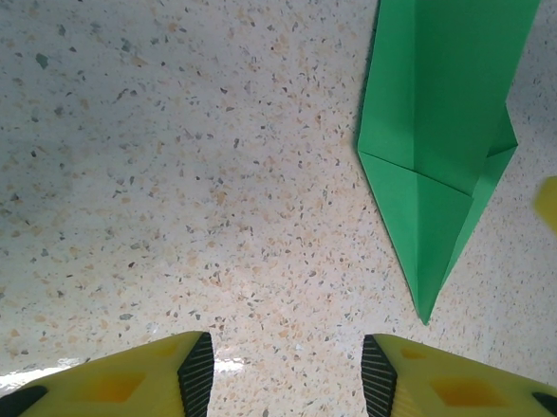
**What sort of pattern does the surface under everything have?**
It is pale with scattered brown, tan and grey speckles, like terrazzo.

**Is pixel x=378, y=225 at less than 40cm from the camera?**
yes

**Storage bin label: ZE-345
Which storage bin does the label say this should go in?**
Bin ZE-345

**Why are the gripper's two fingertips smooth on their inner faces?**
They aren't smooth; the inner faces of the dark tips are ridged.

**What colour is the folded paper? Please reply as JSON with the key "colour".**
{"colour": "green"}

